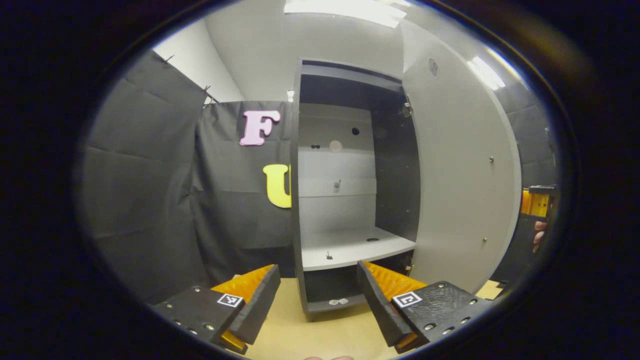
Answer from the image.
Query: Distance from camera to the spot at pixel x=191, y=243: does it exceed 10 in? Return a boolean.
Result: true
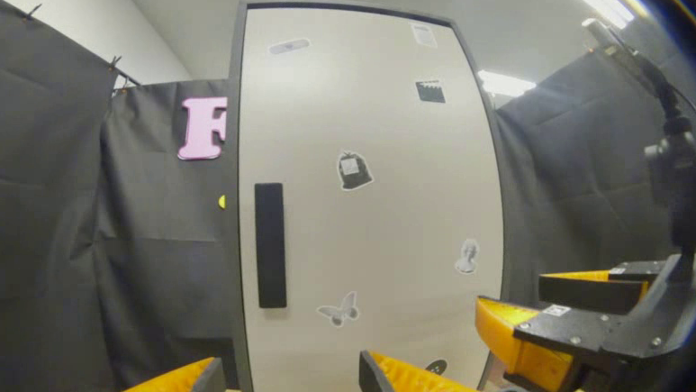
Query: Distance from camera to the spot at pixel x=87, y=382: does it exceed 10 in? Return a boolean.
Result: true
